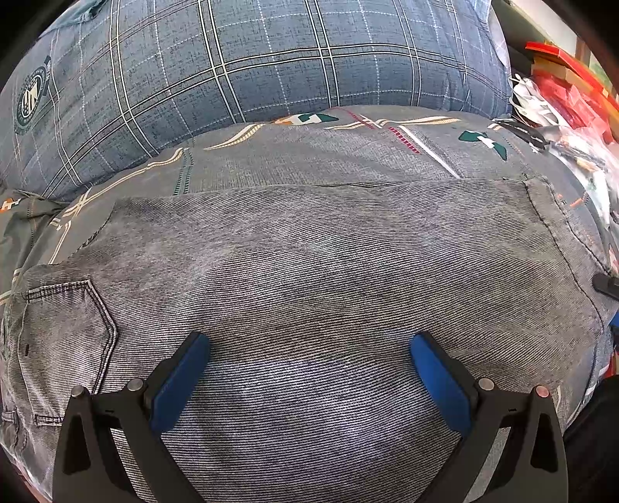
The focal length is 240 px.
Prompt: If I'm looking through this camera, how far away is the grey pants at (310, 279) in millimetres?
Response: about 113 mm

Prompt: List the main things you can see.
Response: Grey denim garment, blue plaid pillow, patterned sheet, plastic bags, gripper fingers

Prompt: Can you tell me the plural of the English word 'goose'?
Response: Geese

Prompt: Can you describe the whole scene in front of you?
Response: A grey denim garment is spread out in front of my two gripper fingers, lying on a grey patterned sheet. Behind it is a blue plaid cushion or pillow, and some red and white plastic-looking items are piled at the upper right.

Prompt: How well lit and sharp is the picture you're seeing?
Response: Well lit and mostly sharp

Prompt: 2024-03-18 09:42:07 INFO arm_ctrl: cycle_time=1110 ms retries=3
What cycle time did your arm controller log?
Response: 1110 ms

